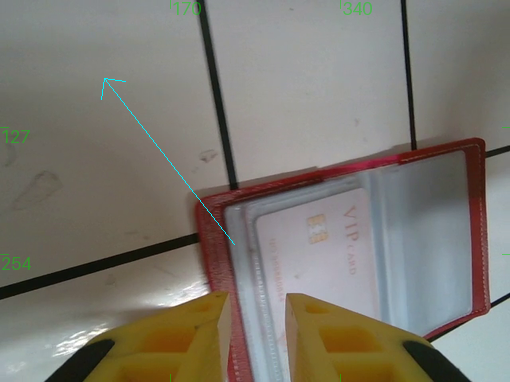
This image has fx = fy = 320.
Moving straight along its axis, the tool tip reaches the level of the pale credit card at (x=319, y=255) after 40 mm.
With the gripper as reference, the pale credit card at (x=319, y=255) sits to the right.
